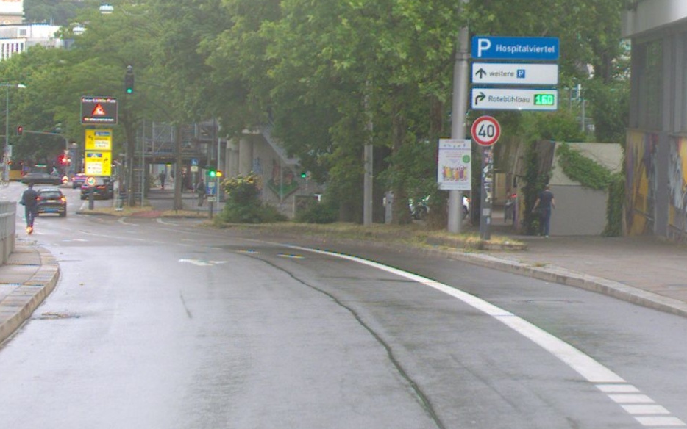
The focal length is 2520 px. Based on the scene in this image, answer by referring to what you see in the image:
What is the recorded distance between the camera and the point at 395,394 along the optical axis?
1663 cm

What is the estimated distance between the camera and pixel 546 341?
21870mm

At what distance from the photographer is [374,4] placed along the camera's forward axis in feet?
183

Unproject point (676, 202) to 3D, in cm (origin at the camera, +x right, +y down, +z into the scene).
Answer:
(838, -29, 6318)

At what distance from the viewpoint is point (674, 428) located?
14.4m

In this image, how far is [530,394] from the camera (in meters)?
16.8

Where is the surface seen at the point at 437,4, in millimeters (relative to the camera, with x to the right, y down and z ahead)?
(2110, -4691, 56538)

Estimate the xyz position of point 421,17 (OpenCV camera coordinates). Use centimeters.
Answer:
(172, -436, 5588)

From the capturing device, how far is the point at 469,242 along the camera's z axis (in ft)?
177

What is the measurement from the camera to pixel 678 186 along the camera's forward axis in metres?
62.5

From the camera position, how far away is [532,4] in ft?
197

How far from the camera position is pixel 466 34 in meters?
57.4
